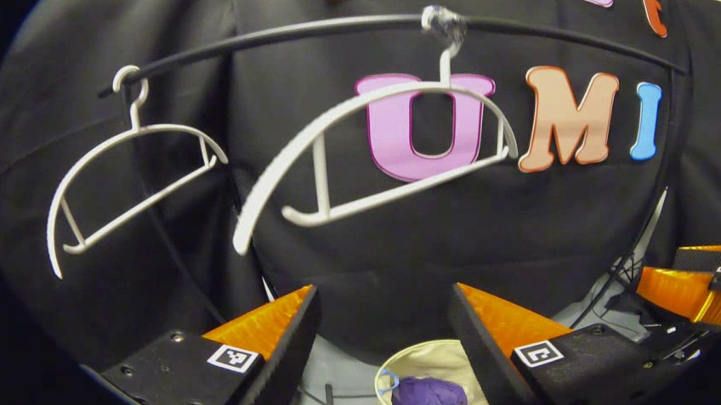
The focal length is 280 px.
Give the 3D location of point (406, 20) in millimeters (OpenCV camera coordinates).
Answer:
(35, -167, 172)

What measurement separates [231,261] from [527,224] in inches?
30.66

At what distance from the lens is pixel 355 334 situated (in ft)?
2.663

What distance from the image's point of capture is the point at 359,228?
654 millimetres

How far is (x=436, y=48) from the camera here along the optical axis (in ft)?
1.491

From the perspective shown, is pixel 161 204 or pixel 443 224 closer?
pixel 161 204

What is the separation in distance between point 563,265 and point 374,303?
586 millimetres

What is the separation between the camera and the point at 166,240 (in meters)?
0.436

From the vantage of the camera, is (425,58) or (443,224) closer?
(425,58)

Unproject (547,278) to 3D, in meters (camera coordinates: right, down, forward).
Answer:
(0.566, 0.289, 0.667)

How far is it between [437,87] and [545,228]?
61.0cm

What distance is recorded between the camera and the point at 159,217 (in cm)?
41.5

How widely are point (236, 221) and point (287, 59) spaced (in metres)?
0.471

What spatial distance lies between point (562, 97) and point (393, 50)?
397 millimetres

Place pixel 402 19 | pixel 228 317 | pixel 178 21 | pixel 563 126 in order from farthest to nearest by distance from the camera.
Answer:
pixel 228 317, pixel 563 126, pixel 178 21, pixel 402 19

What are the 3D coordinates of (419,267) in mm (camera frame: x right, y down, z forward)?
(155, 204, 703)

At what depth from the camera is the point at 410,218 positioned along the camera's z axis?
0.644 meters

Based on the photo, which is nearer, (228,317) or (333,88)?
(333,88)

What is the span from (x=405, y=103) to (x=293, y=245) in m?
0.475

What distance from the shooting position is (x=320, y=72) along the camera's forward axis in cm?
50.9

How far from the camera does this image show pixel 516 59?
429mm

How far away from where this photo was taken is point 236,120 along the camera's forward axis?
545 millimetres

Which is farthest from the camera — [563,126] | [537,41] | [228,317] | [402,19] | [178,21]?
[228,317]
